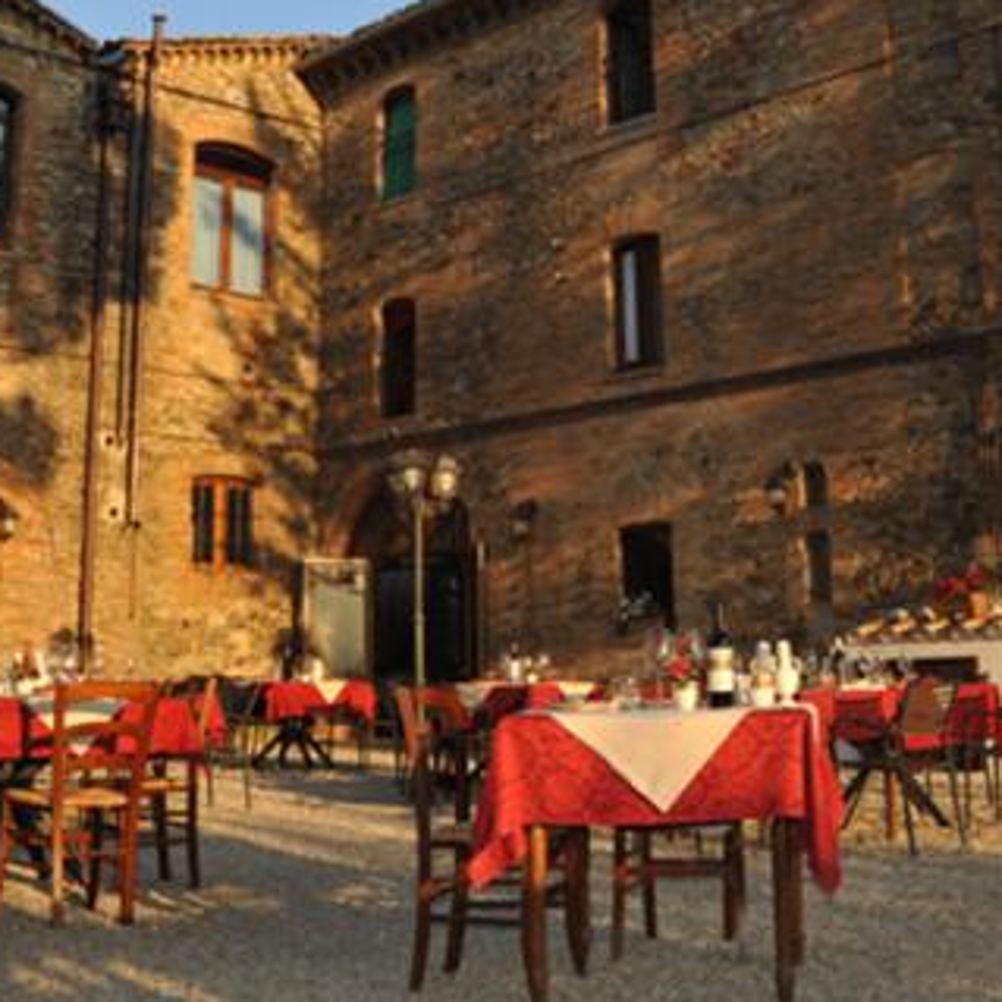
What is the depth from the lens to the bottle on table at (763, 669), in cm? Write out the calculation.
Edges: (762, 640), (763, 706)
Real size parallel to the image plane ≈ 26.2 cm
Size in the image = √((763 - 762)² + (706 - 640)²) = 66 px
Focal length ≈ 1460 px
Distance from the camera = focal length · real size / size in the image = 1460 · 26.2 / 66 = 579.6 cm
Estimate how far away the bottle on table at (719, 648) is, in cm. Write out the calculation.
Edges: (721, 605), (721, 707)
Real size parallel to the image plane ≈ 38.1 cm
Size in the image = 707 - 605 = 102 px
Distance from the camera = focal length · real size / size in the image = 1460 · 38.1 / 102 = 545.4 cm
